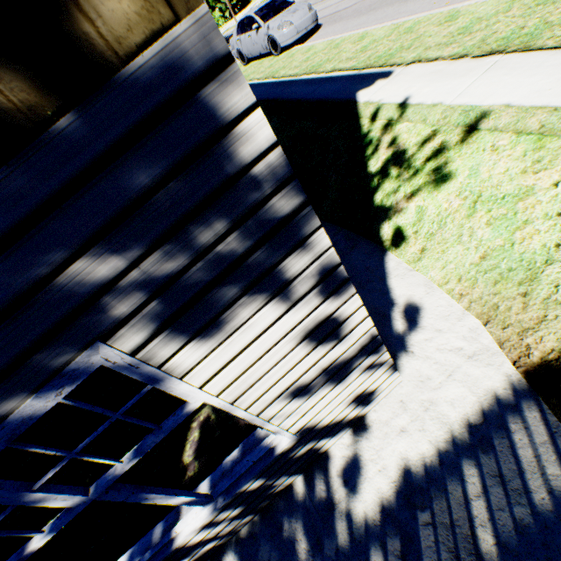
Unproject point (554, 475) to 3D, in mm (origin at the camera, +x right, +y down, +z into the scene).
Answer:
(2220, 1581, 2273)

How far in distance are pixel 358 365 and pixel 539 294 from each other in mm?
2007

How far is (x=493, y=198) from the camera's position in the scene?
3.30m

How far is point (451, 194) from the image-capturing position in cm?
368

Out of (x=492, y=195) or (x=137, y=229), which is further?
(x=492, y=195)

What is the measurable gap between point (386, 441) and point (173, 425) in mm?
2290

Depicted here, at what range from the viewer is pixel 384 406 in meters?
3.15

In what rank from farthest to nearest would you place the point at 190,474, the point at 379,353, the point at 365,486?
1. the point at 190,474
2. the point at 365,486
3. the point at 379,353

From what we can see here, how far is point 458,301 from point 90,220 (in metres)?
3.77

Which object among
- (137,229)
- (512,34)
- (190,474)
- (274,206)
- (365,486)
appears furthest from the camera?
(512,34)

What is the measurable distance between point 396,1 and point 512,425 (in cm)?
1158

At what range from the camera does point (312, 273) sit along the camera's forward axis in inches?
66.3

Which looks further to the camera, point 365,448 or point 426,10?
point 426,10

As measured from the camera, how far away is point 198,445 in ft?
13.0

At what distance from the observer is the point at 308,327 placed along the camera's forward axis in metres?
1.92

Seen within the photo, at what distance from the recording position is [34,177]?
2.91ft

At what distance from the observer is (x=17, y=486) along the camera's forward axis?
1.45 m

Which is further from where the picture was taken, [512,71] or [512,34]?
[512,34]

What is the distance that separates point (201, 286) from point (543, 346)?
127 inches

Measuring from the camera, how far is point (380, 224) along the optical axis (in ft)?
14.9

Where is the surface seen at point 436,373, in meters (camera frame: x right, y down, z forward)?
(1.72, 1.03, 3.10)

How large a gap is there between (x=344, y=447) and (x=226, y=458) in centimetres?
160

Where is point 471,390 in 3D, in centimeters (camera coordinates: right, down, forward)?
(194, 112, 286)
